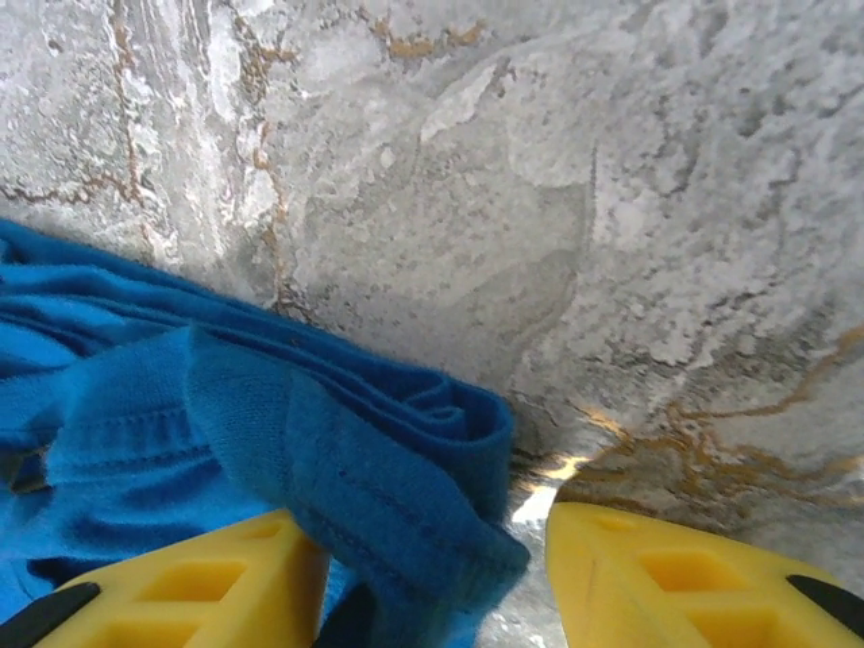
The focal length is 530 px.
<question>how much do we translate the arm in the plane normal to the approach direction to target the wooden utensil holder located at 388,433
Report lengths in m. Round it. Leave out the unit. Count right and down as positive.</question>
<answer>Not found.</answer>
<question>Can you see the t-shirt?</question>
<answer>Yes.</answer>
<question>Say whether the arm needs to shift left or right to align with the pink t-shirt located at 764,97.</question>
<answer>No pink t-shirt in this image.</answer>
